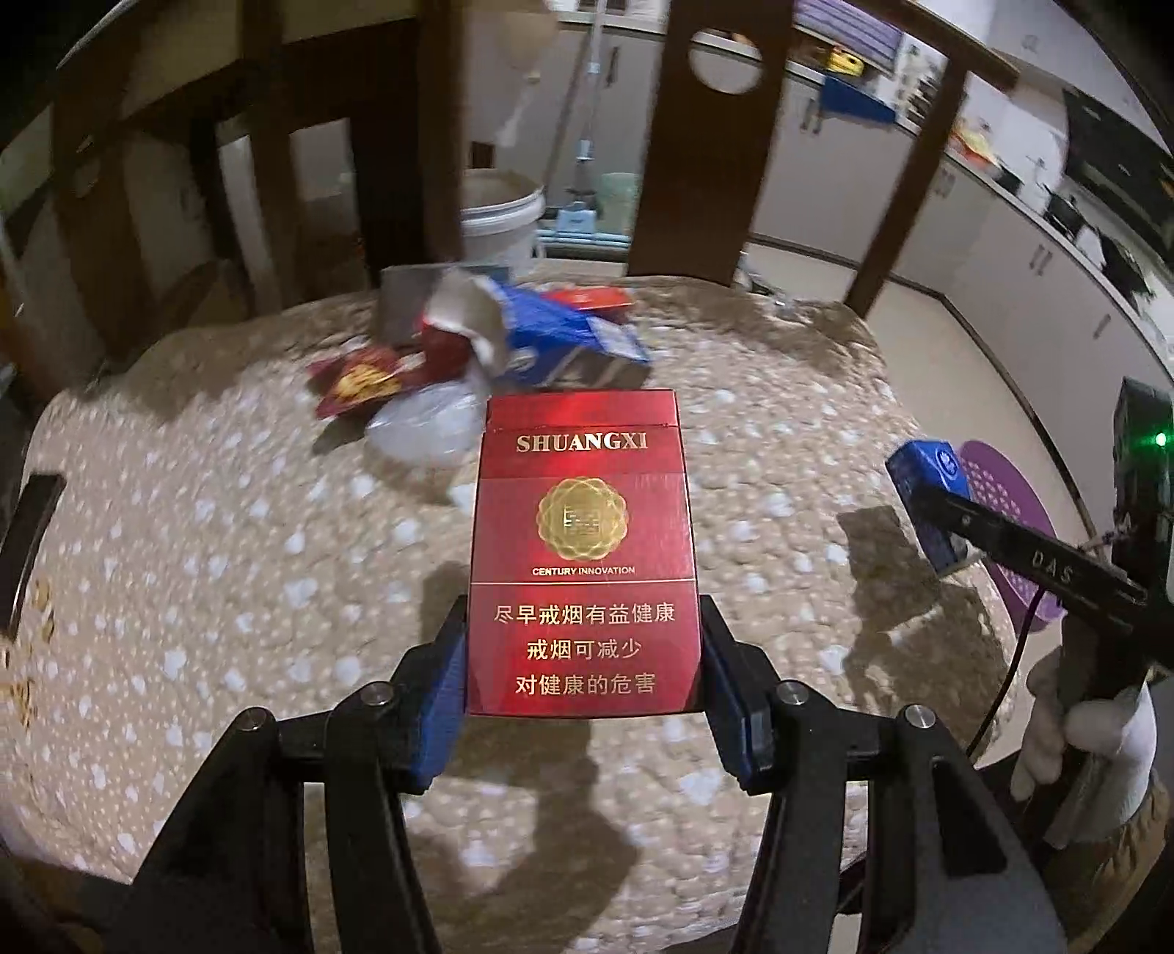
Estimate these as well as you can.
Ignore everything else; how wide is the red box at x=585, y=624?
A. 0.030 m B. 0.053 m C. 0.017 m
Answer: B
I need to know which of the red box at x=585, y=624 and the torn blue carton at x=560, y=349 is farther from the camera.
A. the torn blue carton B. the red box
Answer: A
